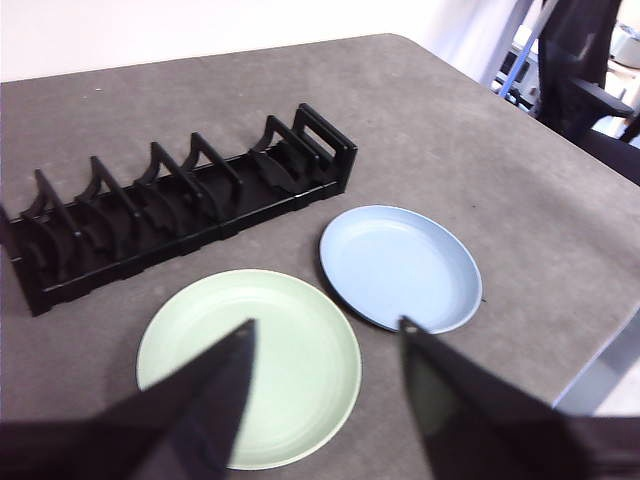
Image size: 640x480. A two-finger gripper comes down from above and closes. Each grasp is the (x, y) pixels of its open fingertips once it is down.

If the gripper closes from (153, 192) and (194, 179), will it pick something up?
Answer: Yes

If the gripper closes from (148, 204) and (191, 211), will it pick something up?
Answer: No

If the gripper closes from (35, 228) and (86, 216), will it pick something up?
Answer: Yes

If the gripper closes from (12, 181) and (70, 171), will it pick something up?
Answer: No

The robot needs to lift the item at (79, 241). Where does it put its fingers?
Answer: [[43, 227], [76, 215]]

